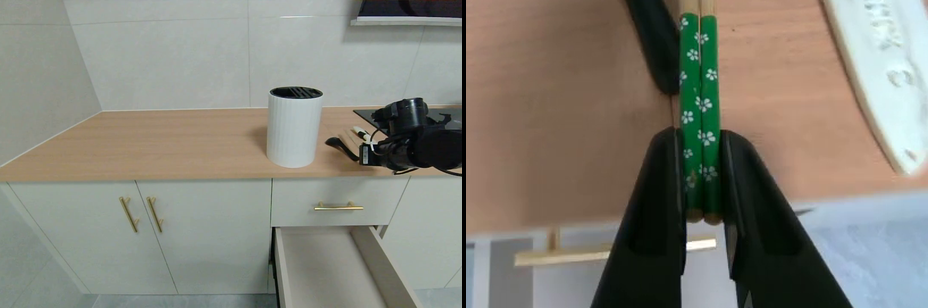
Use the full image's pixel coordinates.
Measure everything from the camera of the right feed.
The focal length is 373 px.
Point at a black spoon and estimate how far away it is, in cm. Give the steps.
Location: (640, 16)
Edges: (633, 22), (666, 7)
Size in pixels = √((666 − 633)² + (22 − 7)²) = 36 px
Actual size ≈ 2.0 cm
Depth = focal length × actual size ÷ size in pixels = 373 × 2.0 ÷ 36 = 20.7 cm
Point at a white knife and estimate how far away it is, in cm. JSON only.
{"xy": [878, 50], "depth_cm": 19.9}
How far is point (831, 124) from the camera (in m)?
0.20
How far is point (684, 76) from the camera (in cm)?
15.6
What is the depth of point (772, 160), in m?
0.19
